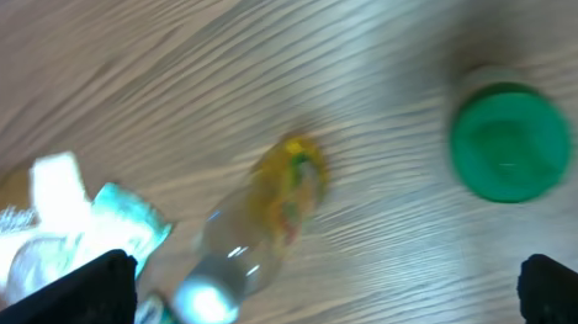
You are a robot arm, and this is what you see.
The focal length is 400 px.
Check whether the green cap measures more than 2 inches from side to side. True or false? true
